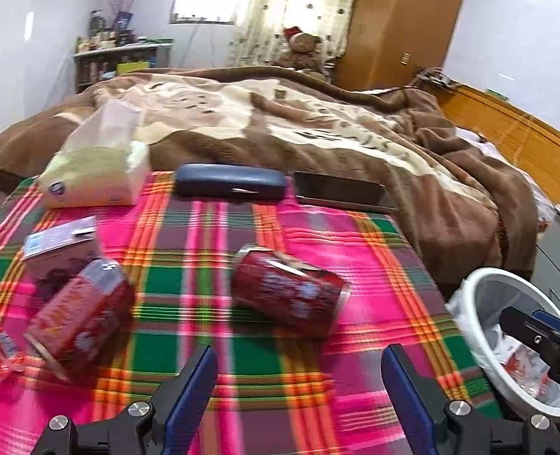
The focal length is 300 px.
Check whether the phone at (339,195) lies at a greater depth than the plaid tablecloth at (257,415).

Yes

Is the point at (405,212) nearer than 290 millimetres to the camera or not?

No

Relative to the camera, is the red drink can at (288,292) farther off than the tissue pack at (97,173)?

No

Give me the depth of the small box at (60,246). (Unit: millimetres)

191 millimetres or so.

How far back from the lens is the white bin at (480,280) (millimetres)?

328 millimetres from the camera.

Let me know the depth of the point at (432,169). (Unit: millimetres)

The point at (432,169) sits about 815 millimetres away.

